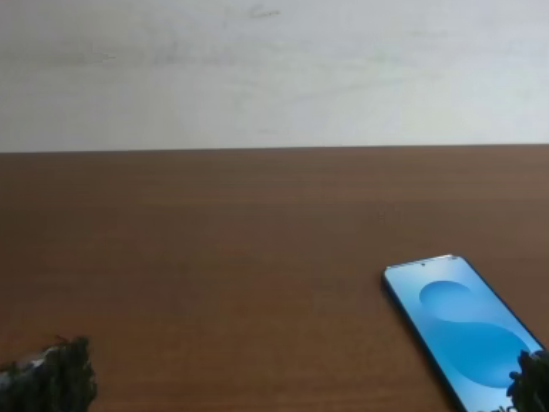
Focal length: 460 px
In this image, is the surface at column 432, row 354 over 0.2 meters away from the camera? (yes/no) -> yes
